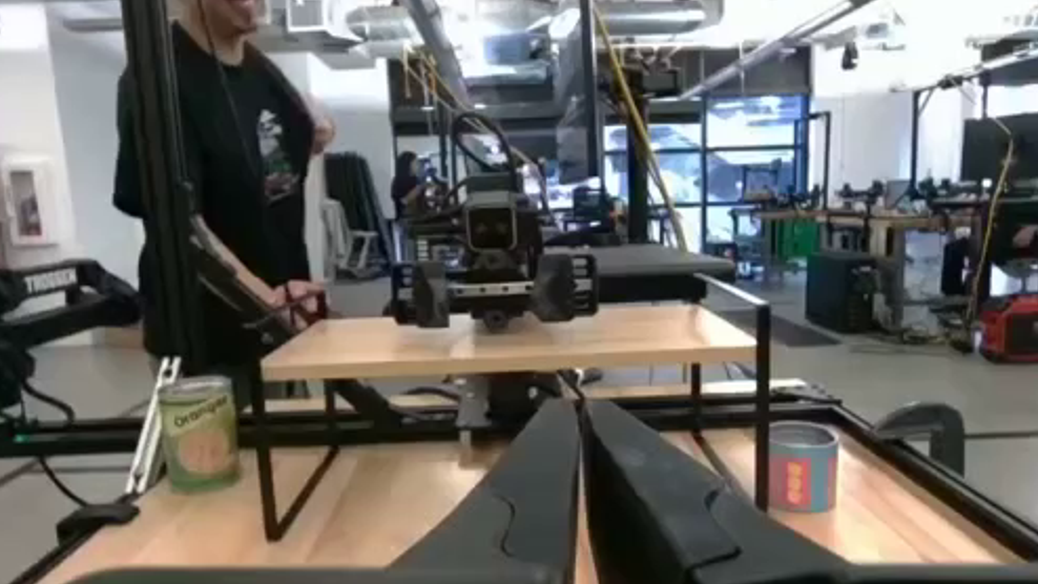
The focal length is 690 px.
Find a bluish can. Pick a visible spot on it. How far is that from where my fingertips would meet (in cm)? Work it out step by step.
Where the fingertips would meet: at (586, 425), depth ~ 10.9 cm
Bluish can: at (803, 442), depth ~ 58.5 cm
Ahead = object depth - fingertip depth = 58.5 - 10.9 = 47.6 cm
Right of the fingertips ~ 23.3 cm
Down from the fingertips ~ 9.6 cm
Distance = sqrt(ahead**2 + right**2 + down**2) = sqrt(47.6**2 + 23.3**2 + 9.6**2) = 53.9 cm
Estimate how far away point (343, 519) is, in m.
0.588
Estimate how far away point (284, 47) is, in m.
5.341
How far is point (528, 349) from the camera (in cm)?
54.7
